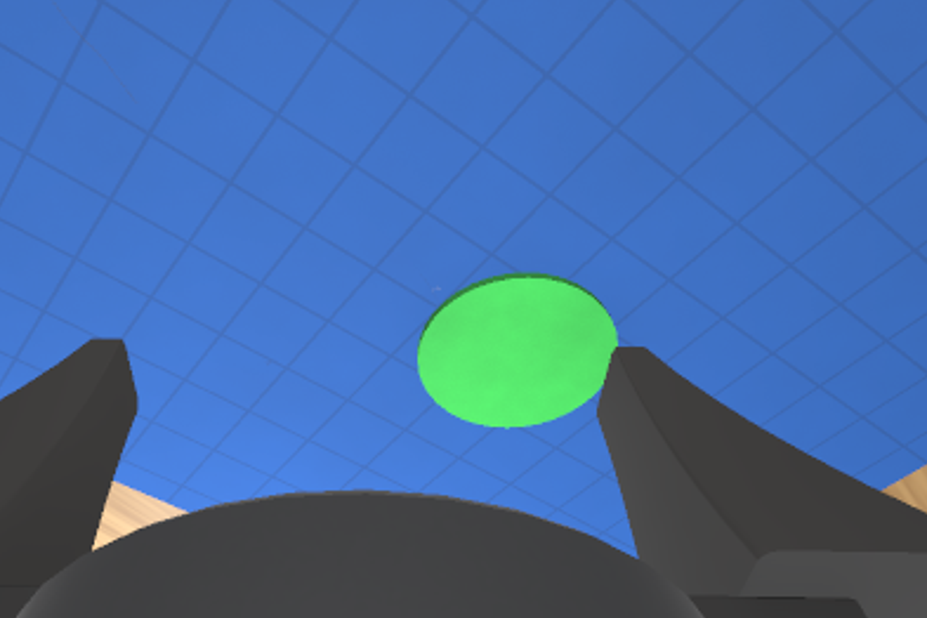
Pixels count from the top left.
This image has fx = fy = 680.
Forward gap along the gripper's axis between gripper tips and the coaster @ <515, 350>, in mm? 139
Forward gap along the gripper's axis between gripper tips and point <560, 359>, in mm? 139
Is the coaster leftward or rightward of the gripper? right
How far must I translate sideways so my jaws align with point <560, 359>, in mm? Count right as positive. 83
